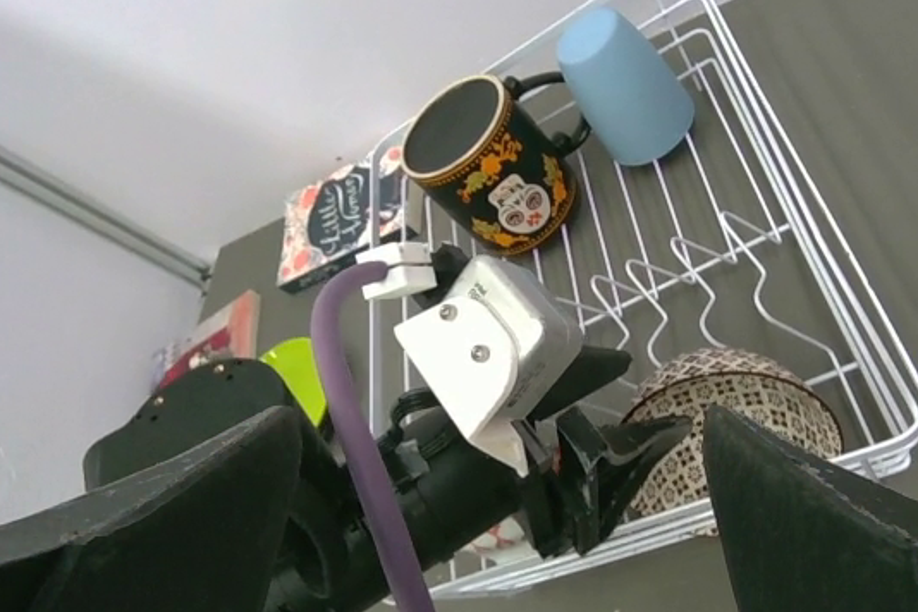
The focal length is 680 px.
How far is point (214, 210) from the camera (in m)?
0.881
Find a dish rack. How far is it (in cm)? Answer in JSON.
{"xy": [714, 244], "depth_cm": 49.0}
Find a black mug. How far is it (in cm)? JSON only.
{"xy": [477, 152], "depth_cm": 48.7}
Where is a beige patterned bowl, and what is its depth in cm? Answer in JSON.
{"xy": [764, 392], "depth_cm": 32.9}
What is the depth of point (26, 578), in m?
0.065
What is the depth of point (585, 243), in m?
0.560
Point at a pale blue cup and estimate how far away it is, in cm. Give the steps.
Position in the image: (630, 95)
Edges: (575, 21), (668, 151)
Apparent span = √((668 - 575)² + (151 - 21)²) = 160 px
True span ≈ 12.0 cm
Depth = focal length × true span / apparent span = 680 × 12.0 / 160 = 51.0 cm
